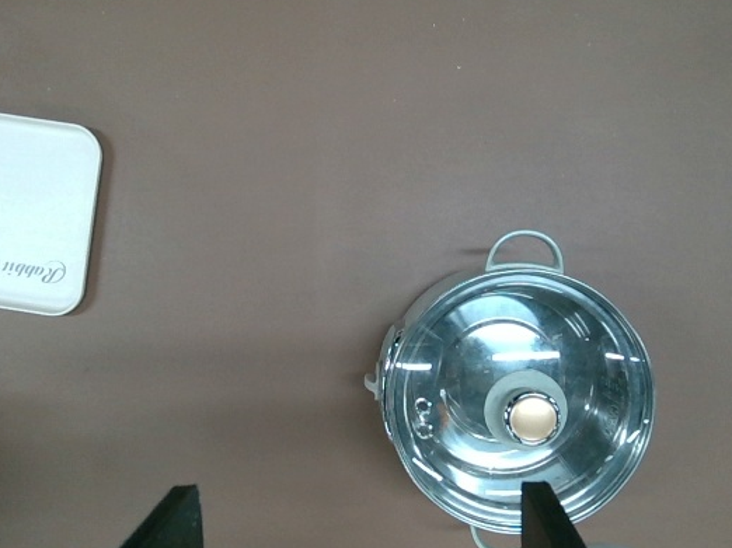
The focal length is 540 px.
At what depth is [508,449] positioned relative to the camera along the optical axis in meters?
0.56

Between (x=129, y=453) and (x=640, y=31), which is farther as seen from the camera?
(x=129, y=453)

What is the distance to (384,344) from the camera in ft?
1.83

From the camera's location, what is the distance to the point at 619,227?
0.60 meters

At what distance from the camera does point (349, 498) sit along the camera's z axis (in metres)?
0.62

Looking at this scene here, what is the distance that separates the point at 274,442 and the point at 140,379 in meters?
0.17

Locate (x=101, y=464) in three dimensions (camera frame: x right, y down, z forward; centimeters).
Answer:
(-31.2, 22.6, 64.7)

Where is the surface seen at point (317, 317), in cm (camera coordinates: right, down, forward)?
(-5.5, 5.0, 62.5)

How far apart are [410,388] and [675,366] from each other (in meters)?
0.32

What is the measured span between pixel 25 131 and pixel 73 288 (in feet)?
0.61

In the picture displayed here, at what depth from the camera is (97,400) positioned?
647 millimetres

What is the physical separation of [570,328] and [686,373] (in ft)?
0.61

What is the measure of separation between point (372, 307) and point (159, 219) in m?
0.27

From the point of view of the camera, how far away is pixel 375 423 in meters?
0.62

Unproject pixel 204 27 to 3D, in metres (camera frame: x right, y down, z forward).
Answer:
(-0.183, -0.280, 0.635)

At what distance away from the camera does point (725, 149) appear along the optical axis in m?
0.59

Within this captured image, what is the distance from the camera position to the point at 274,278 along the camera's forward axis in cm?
62.9

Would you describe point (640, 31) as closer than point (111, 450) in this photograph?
Yes

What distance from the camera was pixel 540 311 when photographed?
54.8cm
